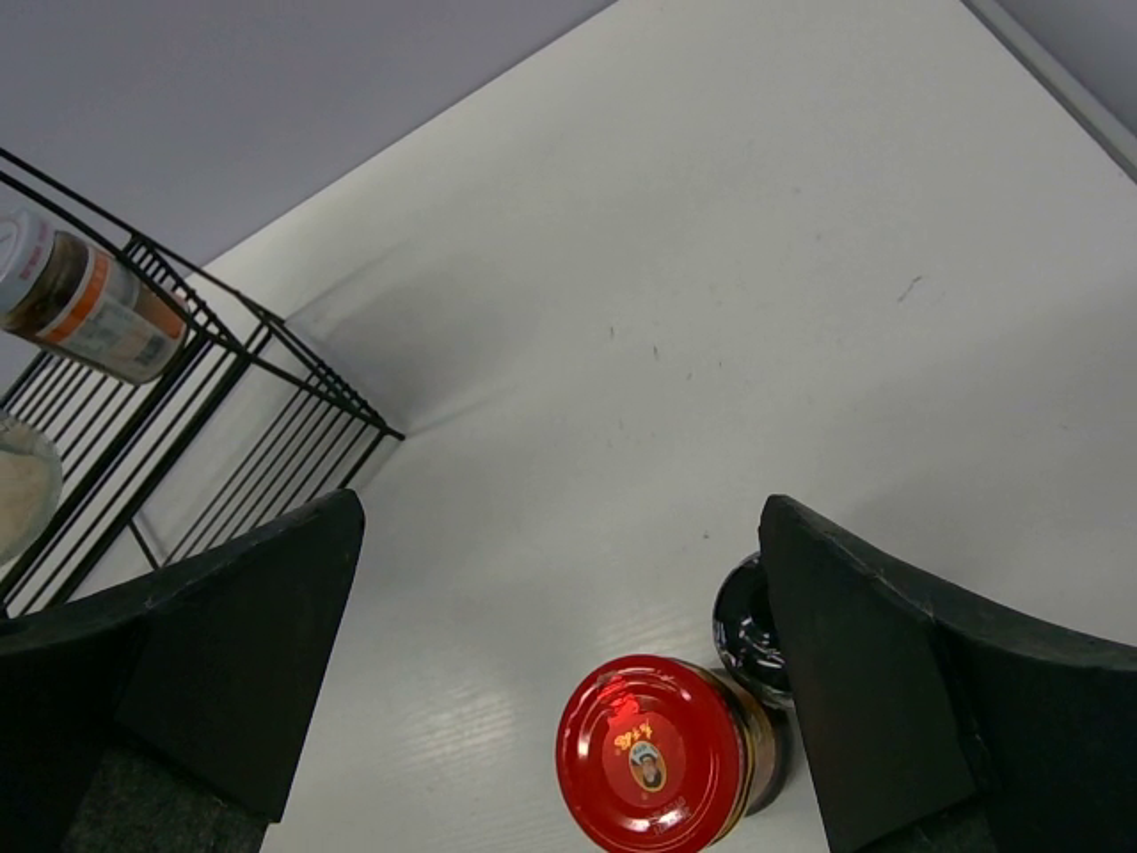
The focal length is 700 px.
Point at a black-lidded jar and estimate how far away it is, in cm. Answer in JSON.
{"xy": [747, 622], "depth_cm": 25.6}
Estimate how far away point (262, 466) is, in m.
0.55
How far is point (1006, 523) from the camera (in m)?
0.33
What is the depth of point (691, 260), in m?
0.45
